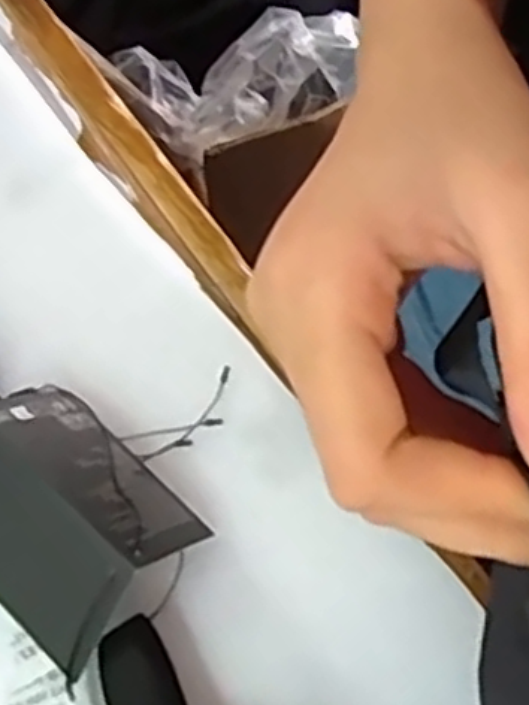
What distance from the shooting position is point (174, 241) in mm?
415

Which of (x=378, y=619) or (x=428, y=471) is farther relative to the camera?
(x=378, y=619)

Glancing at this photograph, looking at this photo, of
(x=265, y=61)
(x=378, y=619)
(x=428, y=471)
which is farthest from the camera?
(x=265, y=61)

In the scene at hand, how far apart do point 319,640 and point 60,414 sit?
0.13m

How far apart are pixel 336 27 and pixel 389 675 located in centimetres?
42.9

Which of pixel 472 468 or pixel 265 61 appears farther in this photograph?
pixel 265 61

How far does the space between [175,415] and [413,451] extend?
0.704ft

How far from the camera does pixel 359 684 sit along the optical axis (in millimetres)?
334

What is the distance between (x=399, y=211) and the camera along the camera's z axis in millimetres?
180

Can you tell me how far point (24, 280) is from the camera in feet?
1.36

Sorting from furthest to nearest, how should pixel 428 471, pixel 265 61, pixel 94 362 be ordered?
pixel 265 61
pixel 94 362
pixel 428 471

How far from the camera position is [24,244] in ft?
1.39

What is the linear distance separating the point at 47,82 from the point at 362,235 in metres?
0.33

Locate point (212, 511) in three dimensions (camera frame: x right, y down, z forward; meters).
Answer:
(-0.018, 0.058, 0.361)

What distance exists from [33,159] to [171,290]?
10.6cm

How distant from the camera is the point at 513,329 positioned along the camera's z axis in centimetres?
17.5

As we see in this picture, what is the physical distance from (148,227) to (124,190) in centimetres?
2.7

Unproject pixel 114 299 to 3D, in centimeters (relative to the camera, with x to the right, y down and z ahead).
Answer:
(-6.6, -2.5, 40.8)

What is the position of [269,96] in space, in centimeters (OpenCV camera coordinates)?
(0.4, -19.6, 67.0)

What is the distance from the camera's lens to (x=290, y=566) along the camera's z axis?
34.5cm

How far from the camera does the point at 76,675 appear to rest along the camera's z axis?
335 millimetres

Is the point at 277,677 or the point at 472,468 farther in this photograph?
the point at 277,677

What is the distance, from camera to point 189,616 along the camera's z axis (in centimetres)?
35.0
